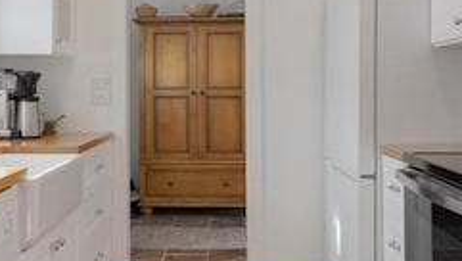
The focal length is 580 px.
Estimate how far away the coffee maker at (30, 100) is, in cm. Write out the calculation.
Opposite edges: (27, 70), (29, 137)
True size ≈ 37.0 cm
Apparent size = √((29 − 27)² + (137 − 70)²) = 67 px
Depth = focal length × true size / apparent size = 580 × 37.0 / 67 = 320.3 cm
